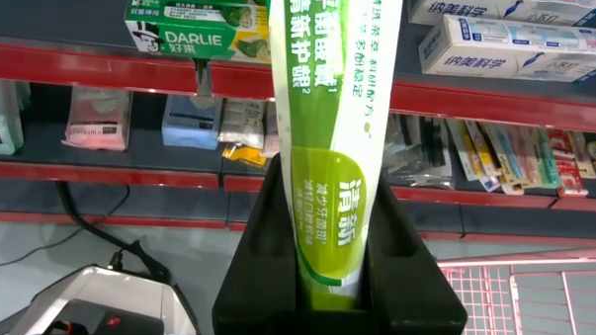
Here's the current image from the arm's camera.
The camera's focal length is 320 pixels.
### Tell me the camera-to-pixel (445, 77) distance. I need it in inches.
14.4 in, roughly.

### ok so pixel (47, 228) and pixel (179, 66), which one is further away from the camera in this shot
My answer is pixel (47, 228).

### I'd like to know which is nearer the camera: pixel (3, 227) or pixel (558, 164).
Pixel (558, 164) is nearer.

